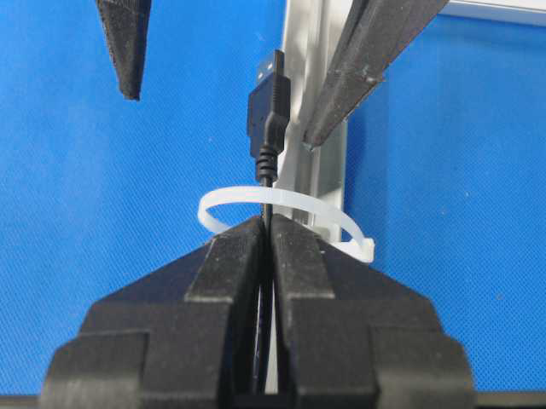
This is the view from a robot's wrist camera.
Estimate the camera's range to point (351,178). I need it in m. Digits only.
0.243
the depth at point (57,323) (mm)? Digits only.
214
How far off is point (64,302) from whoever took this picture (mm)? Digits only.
217
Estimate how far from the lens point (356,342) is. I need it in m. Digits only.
0.077
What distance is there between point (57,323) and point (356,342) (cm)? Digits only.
16.8
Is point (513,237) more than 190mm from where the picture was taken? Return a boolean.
true
